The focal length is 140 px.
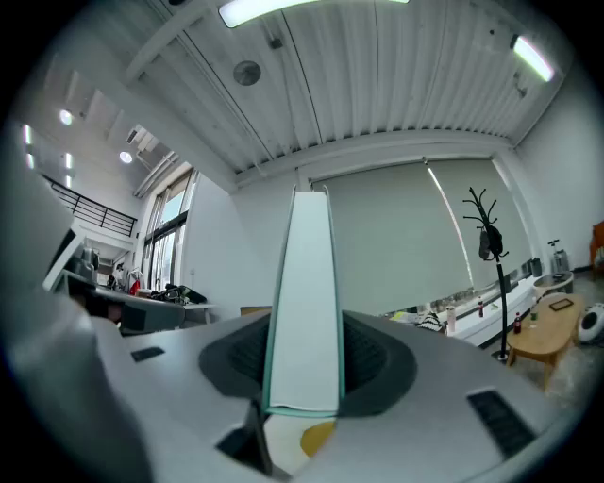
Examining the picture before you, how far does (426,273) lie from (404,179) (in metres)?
1.218

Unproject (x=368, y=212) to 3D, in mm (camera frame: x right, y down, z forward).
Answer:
(761, -369, 1626)

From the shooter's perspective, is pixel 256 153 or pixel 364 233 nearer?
pixel 364 233

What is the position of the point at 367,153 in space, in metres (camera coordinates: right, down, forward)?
(0.845, -1.229, 1.671)

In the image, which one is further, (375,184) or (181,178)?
(181,178)

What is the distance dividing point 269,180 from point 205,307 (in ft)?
6.024

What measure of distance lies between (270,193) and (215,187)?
4.350ft

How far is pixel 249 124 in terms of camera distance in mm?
1316

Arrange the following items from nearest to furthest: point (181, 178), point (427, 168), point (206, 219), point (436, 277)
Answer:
point (436, 277) < point (427, 168) < point (206, 219) < point (181, 178)

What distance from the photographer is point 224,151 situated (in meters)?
1.611

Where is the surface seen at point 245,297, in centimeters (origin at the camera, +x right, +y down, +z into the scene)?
(-72.3, 66.0, 158.7)

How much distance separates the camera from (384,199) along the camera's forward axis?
1.606 m

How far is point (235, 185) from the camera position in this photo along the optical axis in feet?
6.529

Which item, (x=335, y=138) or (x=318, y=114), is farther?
(x=335, y=138)

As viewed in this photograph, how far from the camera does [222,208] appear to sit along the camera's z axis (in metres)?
2.088

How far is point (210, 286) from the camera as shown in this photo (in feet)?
5.846

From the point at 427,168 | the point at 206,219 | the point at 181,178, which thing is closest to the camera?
the point at 427,168

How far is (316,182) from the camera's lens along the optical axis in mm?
1924

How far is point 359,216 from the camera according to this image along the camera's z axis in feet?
5.396

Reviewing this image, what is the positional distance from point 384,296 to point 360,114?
2159mm

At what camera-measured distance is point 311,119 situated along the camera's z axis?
1.378 m

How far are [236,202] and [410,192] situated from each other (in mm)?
2445

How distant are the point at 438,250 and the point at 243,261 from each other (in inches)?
92.61
